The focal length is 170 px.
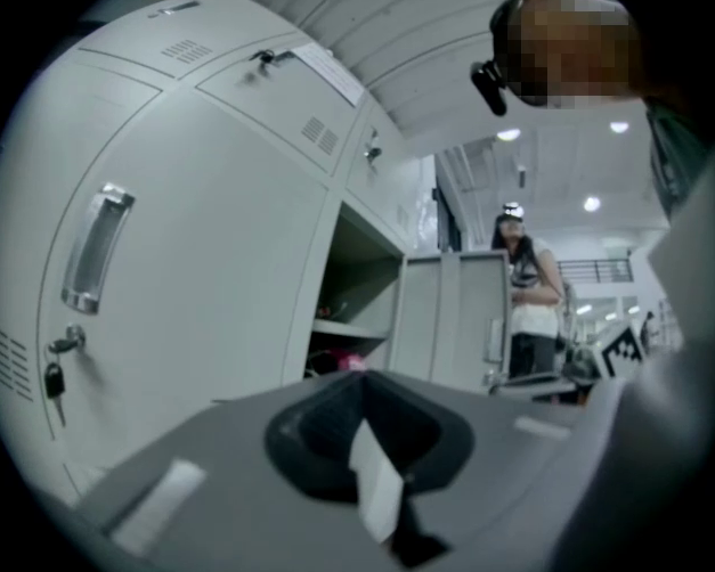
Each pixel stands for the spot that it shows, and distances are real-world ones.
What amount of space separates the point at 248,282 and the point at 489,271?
18.25 inches

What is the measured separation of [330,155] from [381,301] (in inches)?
14.94

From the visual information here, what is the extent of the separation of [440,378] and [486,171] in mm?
5505

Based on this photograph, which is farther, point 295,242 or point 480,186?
point 480,186

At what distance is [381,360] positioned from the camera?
42.9 centimetres

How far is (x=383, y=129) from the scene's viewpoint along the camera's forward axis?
1.370ft

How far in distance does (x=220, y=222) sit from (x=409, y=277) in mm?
421

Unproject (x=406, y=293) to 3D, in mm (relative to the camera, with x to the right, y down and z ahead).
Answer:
(131, 20, 447)

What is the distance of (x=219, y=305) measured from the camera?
14.9cm

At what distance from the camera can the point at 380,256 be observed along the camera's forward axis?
1.675ft

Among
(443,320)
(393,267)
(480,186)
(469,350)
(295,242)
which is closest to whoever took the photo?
(295,242)

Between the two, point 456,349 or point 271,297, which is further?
point 456,349

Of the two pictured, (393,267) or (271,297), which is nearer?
(271,297)

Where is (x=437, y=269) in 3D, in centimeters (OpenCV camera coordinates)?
(20.6, -4.3, 41.8)

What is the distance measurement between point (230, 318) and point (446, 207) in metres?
5.40

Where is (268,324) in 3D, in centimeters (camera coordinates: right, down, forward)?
(-10.5, 4.5, 18.8)

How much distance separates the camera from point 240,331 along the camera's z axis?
0.16 m

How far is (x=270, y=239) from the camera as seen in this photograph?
7.61 inches

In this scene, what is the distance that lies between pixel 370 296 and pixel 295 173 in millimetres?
384

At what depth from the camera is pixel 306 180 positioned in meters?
0.23

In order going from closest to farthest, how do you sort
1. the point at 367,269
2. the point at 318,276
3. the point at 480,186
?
the point at 318,276 → the point at 367,269 → the point at 480,186

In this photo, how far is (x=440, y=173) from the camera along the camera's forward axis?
3.40 meters

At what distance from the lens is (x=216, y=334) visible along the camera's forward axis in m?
0.14
